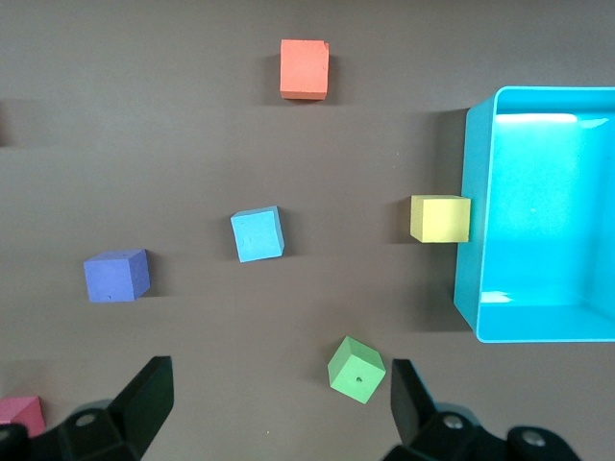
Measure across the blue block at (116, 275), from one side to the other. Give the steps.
True size ≈ 7.4 cm
Edges: (114, 250), (119, 301)
Apparent size = sqrt((119 - 114)^2 + (301 - 250)^2) = 51 px
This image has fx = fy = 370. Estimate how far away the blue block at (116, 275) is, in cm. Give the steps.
Distance = focal length * true size / apparent size = 370 * 7.4 / 51 = 53.7 cm
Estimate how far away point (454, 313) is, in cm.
58.3
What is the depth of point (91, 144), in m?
0.527
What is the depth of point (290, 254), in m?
0.561
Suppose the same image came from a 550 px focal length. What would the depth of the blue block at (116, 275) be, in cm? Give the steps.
Distance = focal length * true size / apparent size = 550 * 7.4 / 51 = 79.8 cm
